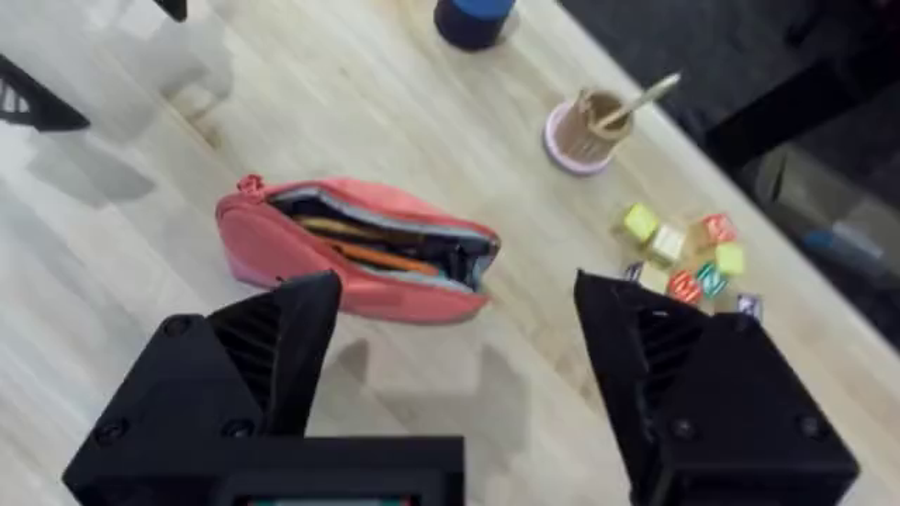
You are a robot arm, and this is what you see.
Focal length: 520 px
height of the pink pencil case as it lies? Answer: It stands 9.5 centimeters high.
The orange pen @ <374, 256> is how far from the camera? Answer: Roughly 40.4 centimeters from the viewpoint.
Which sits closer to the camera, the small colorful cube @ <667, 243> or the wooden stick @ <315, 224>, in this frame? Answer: Going with the wooden stick.
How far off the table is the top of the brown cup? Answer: Its top is 7.1 centimeters up.
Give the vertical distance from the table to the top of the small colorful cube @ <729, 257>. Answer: Its top is 3.1 centimeters up.
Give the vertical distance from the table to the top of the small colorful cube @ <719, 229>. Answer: It reaches 3.0 centimeters.
